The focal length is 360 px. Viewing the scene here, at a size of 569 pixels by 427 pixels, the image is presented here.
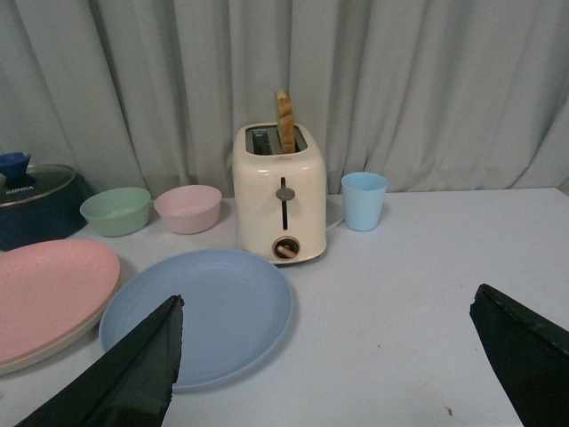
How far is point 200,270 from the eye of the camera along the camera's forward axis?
52.2cm

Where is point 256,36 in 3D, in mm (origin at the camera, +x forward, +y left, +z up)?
(549, 44, 284)

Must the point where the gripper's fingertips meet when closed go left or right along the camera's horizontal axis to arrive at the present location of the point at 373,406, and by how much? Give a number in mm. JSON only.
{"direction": "right", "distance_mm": 80}

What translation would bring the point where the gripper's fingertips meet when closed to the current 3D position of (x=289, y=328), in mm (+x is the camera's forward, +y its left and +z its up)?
(331, 3, -113)

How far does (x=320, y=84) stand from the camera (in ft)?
1.914

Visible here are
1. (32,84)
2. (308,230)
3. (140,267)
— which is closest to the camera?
(308,230)

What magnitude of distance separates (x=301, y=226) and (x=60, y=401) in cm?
43.6

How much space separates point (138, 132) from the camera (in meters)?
0.642

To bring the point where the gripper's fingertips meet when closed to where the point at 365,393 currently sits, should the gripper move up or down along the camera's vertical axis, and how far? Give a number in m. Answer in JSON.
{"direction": "down", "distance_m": 0.156}

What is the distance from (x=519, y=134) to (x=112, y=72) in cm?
74.4

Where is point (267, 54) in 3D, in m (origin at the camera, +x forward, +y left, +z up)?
(0.568, 0.029, 0.263)

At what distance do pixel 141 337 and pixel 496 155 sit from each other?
77.2 centimetres

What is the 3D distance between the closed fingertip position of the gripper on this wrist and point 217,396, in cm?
31.1

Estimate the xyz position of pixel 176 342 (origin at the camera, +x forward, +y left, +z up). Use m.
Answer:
(0.095, 0.029, -0.034)

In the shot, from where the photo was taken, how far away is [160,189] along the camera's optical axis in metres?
0.717

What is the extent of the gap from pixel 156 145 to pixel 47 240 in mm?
248

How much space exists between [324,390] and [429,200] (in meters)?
0.474

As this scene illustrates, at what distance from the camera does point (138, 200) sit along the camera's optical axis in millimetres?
677

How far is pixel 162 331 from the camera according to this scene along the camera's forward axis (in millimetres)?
84

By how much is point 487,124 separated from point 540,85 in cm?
9.9

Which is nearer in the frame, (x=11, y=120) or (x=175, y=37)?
(x=175, y=37)

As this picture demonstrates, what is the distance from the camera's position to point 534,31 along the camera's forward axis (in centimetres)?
55.9

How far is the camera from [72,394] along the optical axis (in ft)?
0.214

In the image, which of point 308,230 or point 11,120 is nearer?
point 308,230

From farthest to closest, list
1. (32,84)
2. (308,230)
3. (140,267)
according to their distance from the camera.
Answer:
(32,84) → (140,267) → (308,230)

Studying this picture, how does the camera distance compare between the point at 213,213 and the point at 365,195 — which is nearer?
the point at 365,195

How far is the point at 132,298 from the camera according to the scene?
1.498 feet
